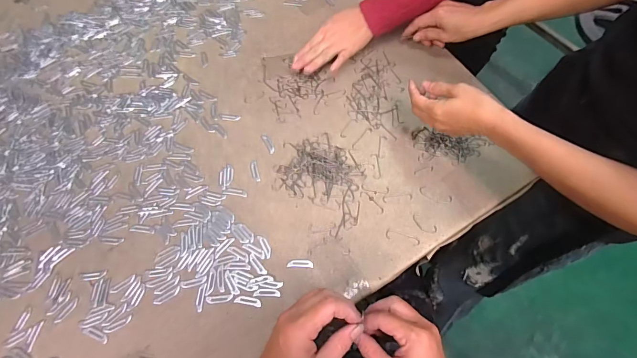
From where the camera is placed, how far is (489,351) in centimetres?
119.1

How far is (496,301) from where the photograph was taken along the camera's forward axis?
4.044 ft

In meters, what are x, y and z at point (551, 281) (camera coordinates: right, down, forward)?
(0.808, 0.355, 1.235)

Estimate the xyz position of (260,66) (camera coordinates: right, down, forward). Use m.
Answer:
(-0.104, -0.201, 0.638)

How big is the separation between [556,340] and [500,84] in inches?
40.20

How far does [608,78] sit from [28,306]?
0.778 metres

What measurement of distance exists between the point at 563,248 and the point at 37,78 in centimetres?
92.4

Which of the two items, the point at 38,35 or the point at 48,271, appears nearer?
the point at 48,271

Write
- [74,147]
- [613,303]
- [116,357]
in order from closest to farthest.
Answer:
[116,357], [74,147], [613,303]

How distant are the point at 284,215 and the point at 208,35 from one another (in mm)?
389

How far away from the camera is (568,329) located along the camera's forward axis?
1.208 metres

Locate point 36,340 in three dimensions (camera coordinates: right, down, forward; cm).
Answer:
(-35.4, 20.2, 44.7)

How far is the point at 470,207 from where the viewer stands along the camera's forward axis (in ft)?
1.730

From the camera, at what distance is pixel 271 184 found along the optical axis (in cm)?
53.6

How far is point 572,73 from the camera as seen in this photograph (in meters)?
0.507

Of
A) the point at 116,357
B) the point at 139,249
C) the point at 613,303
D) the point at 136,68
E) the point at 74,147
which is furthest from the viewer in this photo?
the point at 613,303

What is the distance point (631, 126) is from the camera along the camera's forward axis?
0.401 m

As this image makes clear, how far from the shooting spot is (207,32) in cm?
67.1

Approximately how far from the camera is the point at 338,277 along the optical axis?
1.567 feet

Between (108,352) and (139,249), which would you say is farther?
(139,249)

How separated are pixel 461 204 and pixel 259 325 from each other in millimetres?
332

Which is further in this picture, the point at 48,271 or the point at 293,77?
the point at 293,77

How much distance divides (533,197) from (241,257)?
469mm
